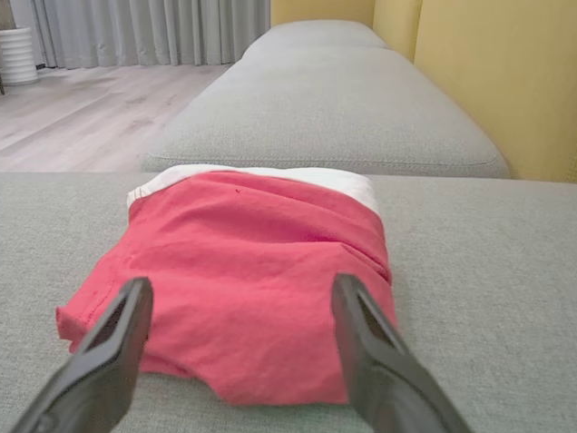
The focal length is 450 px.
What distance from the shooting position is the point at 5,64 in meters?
2.957

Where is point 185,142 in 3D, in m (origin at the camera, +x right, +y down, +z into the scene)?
(-0.159, -0.113, 0.684)

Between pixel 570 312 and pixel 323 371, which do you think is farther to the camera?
pixel 570 312

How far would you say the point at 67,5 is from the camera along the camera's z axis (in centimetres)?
359.8

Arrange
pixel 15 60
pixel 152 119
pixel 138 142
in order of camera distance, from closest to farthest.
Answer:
pixel 138 142 < pixel 152 119 < pixel 15 60

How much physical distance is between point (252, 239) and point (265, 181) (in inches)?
1.60

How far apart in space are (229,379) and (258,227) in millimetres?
86

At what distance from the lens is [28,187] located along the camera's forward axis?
43.7 centimetres

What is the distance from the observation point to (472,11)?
1.001 metres

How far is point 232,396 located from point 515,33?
30.41 inches

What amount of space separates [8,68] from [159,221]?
11.336 ft

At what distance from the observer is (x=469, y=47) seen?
98.9cm

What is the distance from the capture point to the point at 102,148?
1.791 metres

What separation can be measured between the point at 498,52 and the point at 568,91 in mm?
250

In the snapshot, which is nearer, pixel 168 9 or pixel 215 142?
pixel 215 142

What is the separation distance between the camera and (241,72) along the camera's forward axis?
1.143 m

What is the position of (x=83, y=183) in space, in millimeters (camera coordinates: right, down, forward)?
(-209, -34, 441)

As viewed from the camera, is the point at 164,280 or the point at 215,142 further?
the point at 215,142

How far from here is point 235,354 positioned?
0.195m

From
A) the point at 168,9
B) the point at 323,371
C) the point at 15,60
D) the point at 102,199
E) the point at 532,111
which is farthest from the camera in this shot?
the point at 168,9

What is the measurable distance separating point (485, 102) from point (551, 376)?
2.358 feet

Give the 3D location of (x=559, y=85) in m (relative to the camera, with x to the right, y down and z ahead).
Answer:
(0.342, -0.165, 0.619)

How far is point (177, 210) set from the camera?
271 millimetres
